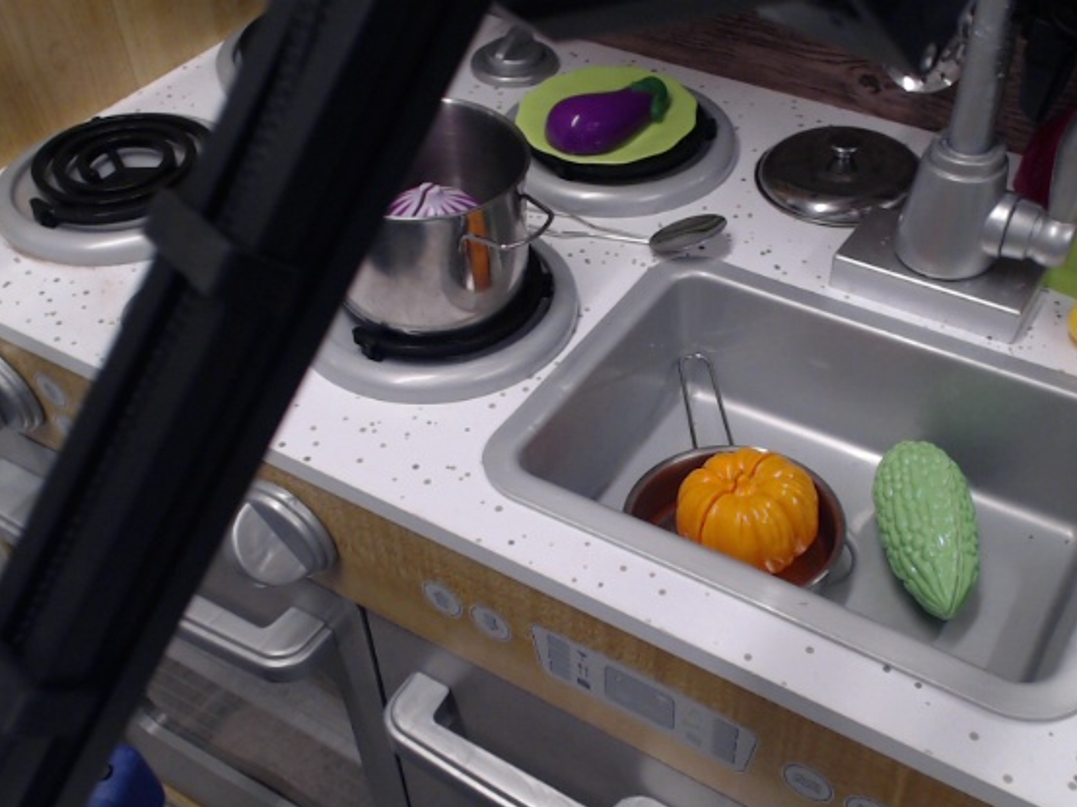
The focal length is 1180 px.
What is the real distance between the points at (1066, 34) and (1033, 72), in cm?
2.2
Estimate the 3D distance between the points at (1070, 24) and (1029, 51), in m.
0.02
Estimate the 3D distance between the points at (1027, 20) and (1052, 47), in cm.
1.7
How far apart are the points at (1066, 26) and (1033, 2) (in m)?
0.02
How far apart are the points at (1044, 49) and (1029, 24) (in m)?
0.01
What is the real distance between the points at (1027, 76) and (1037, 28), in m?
0.03
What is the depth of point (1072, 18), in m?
0.46
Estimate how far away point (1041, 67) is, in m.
0.47
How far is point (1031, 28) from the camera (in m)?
0.46
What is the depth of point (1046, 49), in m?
0.46
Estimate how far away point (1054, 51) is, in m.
0.46
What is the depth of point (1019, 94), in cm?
49.2
